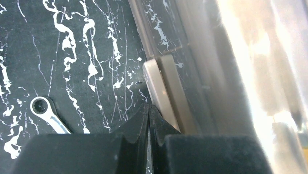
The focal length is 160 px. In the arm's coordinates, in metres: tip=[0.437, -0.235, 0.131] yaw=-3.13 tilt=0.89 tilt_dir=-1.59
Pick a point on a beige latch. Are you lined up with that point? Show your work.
Beige latch: pixel (163, 90)
Going straight down, the gripper lands at: (146, 100)
Offset right in the picture ≈ 0.013 m
Offset up in the picture ≈ 0.016 m
Picture right, in the arm's axes = (cos(yaw), sin(yaw)) = (cos(-3.13), sin(-3.13)) = (-1.000, -0.012)
Picture up, in the arm's axes = (-sin(yaw), cos(yaw)) = (0.012, -1.000)
Move = offset right * picture right + offset up * picture up = 0.013 * (-1.000, -0.012) + 0.016 * (0.012, -1.000) = (-0.013, -0.016) m
Goal = tip + move = (0.437, -0.235) + (-0.013, -0.016) = (0.424, -0.251) m
Length of the move = sqrt((-0.013)^2 + (-0.016)^2) = 0.021 m
Lined up (within 0.02 m)? 0.021 >= 0.02, so no
